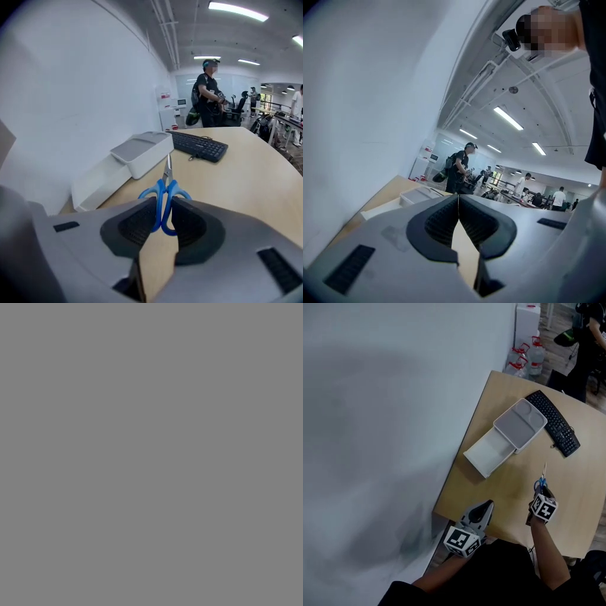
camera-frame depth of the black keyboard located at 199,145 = 37.4 cm
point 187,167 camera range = 30.8 cm
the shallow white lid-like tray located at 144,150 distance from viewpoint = 32.8 cm
